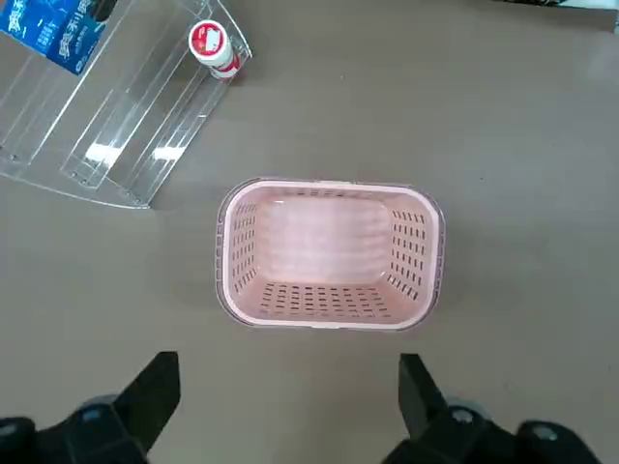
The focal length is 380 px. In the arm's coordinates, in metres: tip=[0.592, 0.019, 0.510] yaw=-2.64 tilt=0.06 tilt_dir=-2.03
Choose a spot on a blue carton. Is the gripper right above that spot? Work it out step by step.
Blue carton: pixel (63, 29)
Going straight down, the gripper lands at: (296, 239)
Offset right in the image ~ -0.236 m
Offset up in the image ~ 0.242 m
Image right, in the arm's axes = (cos(yaw), sin(yaw)) = (cos(-2.64), sin(-2.64)) = (-0.877, -0.481)
Image up, in the arm's axes = (-sin(yaw), cos(yaw)) = (0.481, -0.877)
Move = offset right * image right + offset up * image up = -0.236 * (-0.877, -0.481) + 0.242 * (0.481, -0.877) = (0.323, -0.099) m
Target = tip + move = (0.592, 0.019) + (0.323, -0.099) = (0.915, -0.080) m
Distance to move = sqrt(0.323**2 + (-0.099)**2) = 0.338 m
Lined up (within 0.02 m)? 0.338 >= 0.02, so no
